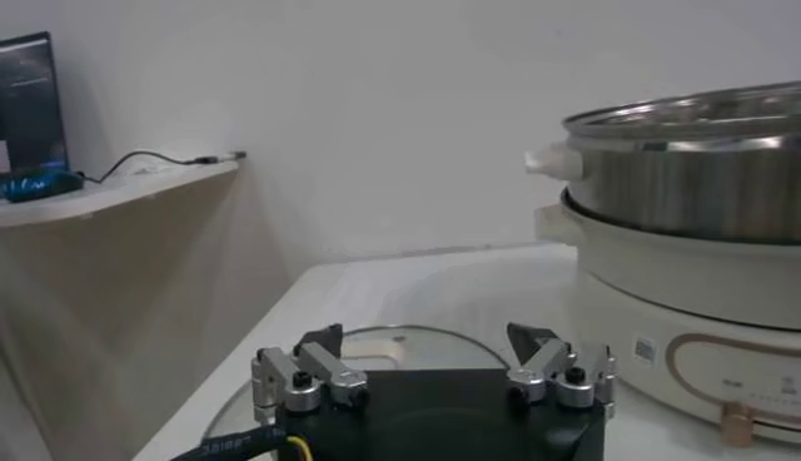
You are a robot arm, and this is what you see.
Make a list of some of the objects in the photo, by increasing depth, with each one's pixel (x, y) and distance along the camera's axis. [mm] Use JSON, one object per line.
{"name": "stainless steel steamer pot", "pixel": [724, 164], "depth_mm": 233}
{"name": "white electric cooker", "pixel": [710, 331], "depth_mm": 269}
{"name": "glass lid", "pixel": [387, 347], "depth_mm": 332}
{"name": "black monitor", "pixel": [31, 130], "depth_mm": 689}

